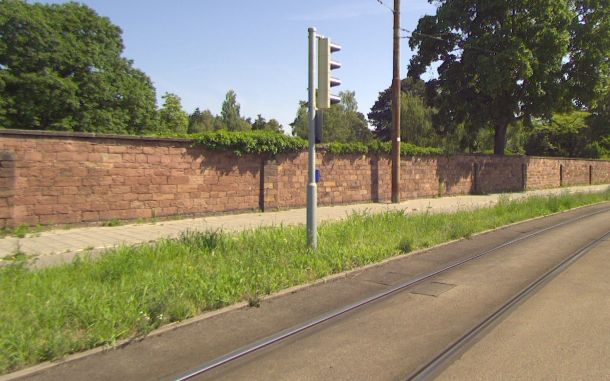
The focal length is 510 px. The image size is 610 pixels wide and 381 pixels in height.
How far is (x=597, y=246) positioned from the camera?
9115mm

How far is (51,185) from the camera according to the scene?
11.4 meters

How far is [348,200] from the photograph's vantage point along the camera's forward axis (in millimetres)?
18016

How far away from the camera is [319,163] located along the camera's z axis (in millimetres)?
16955

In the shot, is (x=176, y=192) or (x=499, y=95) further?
(x=499, y=95)

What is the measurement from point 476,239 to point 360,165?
856 cm

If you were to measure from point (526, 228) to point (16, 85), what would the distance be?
146ft

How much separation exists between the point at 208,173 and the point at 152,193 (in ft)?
5.45

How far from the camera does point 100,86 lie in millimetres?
47128

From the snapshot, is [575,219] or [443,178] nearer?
[575,219]

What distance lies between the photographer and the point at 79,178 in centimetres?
1175

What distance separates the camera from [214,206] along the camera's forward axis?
46.5 feet

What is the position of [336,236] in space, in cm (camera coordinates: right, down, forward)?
(59, 79, 921)

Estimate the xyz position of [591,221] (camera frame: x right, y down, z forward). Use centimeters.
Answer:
(787, 84, 1331)

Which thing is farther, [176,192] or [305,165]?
[305,165]

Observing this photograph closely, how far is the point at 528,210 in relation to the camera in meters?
14.5

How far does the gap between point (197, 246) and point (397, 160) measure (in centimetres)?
1326

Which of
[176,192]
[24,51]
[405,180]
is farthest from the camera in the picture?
[24,51]

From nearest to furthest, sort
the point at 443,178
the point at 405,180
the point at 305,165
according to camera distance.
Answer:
the point at 305,165, the point at 405,180, the point at 443,178

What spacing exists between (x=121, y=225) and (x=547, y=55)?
21708 mm

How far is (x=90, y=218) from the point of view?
1193cm

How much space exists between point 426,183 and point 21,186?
600 inches

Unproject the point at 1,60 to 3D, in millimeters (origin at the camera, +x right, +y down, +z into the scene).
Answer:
(-26116, -10955, 46579)
